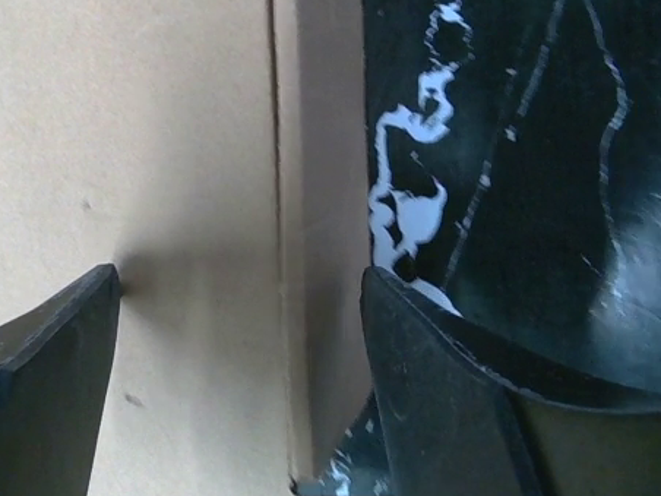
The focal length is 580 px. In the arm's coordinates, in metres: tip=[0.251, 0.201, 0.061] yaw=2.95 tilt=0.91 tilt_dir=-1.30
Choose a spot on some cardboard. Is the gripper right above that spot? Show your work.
Cardboard: pixel (59, 60)
Going straight down, the gripper lands at: (238, 279)
Error right in the picture ≈ -0.044 m
Error up in the picture ≈ 0.058 m
Picture right, in the arm's axes = (cos(yaw), sin(yaw)) = (cos(2.95), sin(2.95)) = (-0.982, 0.190)
Picture up, in the arm's axes = (-sin(yaw), cos(yaw)) = (-0.190, -0.982)
Move = error right × picture right + error up × picture up = -0.044 × (-0.982, 0.190) + 0.058 × (-0.190, -0.982) = (0.032, -0.065) m
Goal = tip + move = (0.251, 0.201) + (0.032, -0.065) = (0.283, 0.136) m
Length of the move = √(0.032² + (-0.065)²) = 0.072 m
Lined up (within 0.02 m)? 0.072 ≥ 0.02, so no
